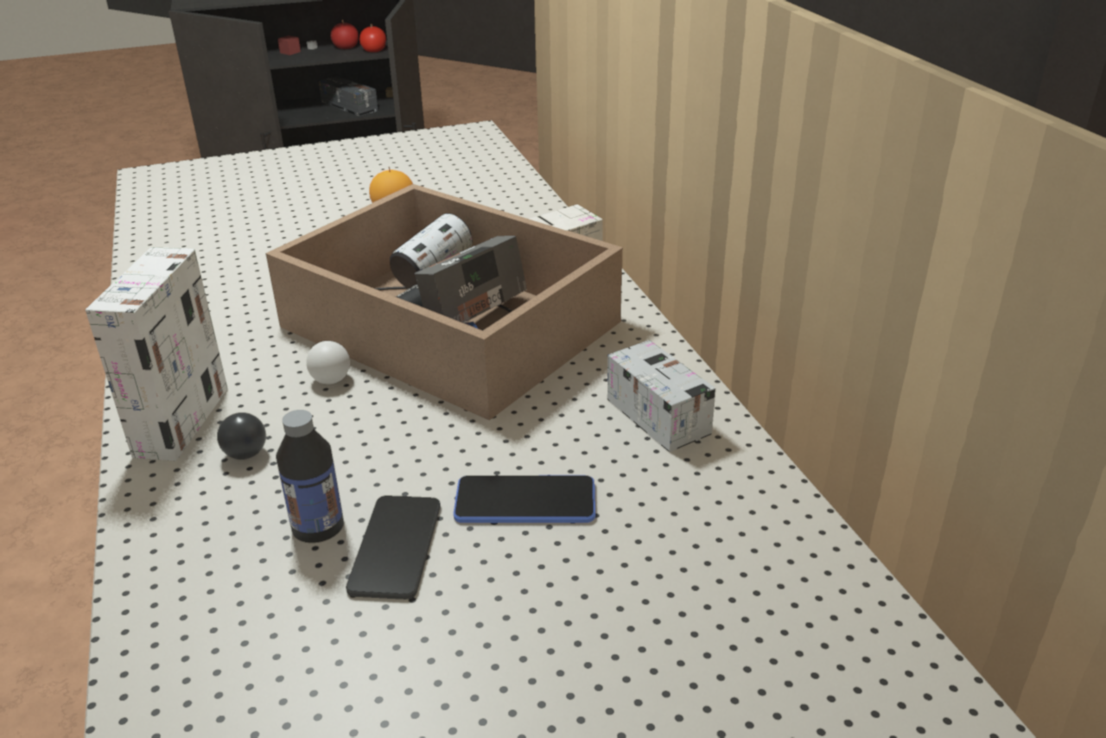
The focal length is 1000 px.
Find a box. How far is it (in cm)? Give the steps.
Pixel: (660, 395)
Edge pixels: (613, 353), (710, 435)
Span in the image = √((710 - 613)² + (435 - 353)²) = 127 px
Real span ≈ 15.5 cm
Depth = focal length · real span / span in the image = 1000 · 15.5 / 127 = 122.0 cm
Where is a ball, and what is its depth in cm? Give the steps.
Pixel: (241, 435)
Edge pixels: (217, 435), (265, 435)
Span in the image = 265 - 217 = 48 px
Real span ≈ 5.4 cm
Depth = focal length · real span / span in the image = 1000 · 5.4 / 48 = 112.5 cm
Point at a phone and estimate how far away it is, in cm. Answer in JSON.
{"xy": [394, 548], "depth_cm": 105.3}
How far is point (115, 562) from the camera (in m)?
1.05
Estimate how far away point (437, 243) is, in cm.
146.9
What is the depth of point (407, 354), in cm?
129.8
